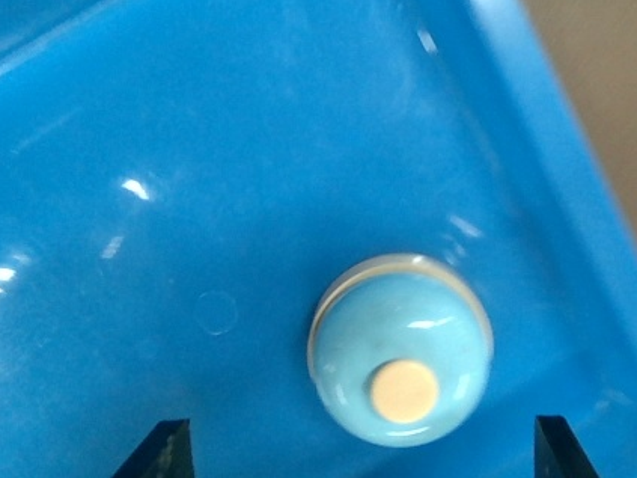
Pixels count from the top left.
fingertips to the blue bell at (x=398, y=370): 2.1 cm
